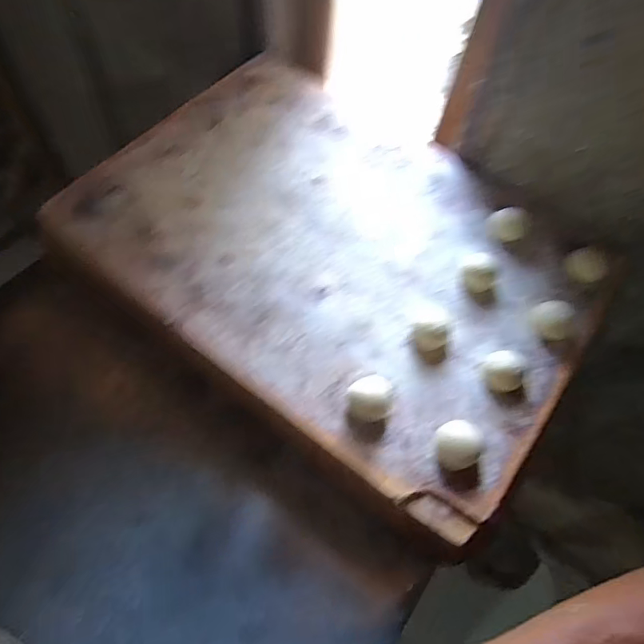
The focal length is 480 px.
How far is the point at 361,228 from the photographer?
0.607 meters

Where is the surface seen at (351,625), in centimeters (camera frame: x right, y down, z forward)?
(2.9, 30.5, 48.0)

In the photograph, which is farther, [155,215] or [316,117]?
[316,117]

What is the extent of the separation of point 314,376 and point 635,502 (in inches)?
34.24

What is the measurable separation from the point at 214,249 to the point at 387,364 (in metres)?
0.251

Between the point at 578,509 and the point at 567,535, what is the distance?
12.5cm

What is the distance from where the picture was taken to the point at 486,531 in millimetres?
1346

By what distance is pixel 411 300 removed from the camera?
552 mm

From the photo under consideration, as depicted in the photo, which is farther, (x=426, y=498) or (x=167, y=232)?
(x=167, y=232)

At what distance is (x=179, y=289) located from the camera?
0.547m

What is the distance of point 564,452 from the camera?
1.100 metres

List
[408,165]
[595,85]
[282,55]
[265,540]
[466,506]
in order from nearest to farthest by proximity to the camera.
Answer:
[466,506] → [265,540] → [595,85] → [408,165] → [282,55]

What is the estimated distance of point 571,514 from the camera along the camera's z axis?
1.143m

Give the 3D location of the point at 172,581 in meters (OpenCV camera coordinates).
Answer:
(-0.153, 0.265, 0.488)

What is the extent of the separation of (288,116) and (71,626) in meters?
0.655

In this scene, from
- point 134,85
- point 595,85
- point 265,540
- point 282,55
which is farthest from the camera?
point 134,85

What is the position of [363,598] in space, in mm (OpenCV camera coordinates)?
(42, 285, 491)

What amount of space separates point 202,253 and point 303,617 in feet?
1.351

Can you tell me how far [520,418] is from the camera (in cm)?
49.5

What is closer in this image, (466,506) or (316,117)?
(466,506)

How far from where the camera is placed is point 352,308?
547 millimetres

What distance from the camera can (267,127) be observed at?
671 mm

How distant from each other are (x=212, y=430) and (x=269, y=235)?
0.809 feet
